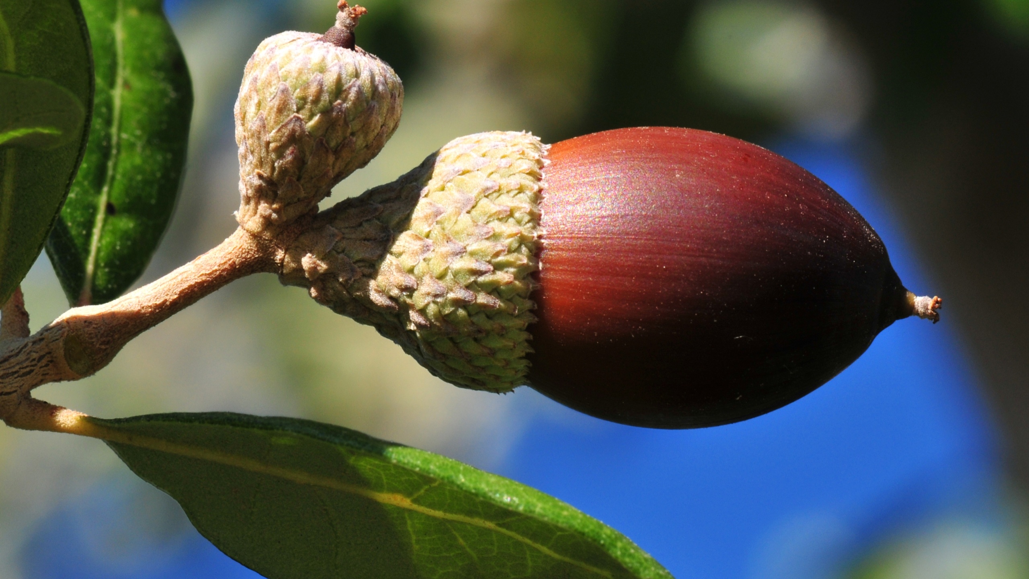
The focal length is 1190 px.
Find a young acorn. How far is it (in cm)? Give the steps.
Location: (614, 272)
Opposite edges: (285, 251), (939, 303)
Size in pixels = √((939 − 285)² + (303 − 251)²) = 656 px
Real size ≈ 3.0 cm
Depth = focal length × real size ÷ size in pixels = 1190 × 3.0 ÷ 656 = 5.4 cm
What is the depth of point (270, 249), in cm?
5.5
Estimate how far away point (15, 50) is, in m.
0.049
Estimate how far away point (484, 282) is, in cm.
5.4
